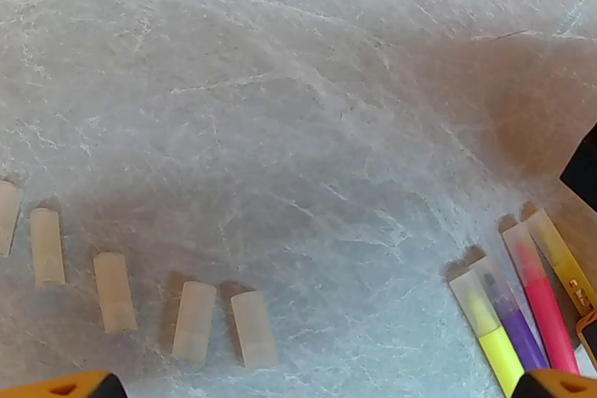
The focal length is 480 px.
> Suppose you trimmed away the left half of the picture. Would most of the yellow pen seen at (488, 328) remain?
(1) no
(2) yes
2
> If a curtain were drawn across the photo starting from the left edge, would the purple pen seen at (532, 358) be hidden before the centre is?
(1) no
(2) yes
1
> If the photo were rotated 180 degrees, which side would the yellow pen seen at (488, 328) end up on, left or right?
(1) left
(2) right
1
> To remove the purple pen seen at (532, 358) from the shot by discarding one half, right or left, which half goes?
(1) right
(2) left
1
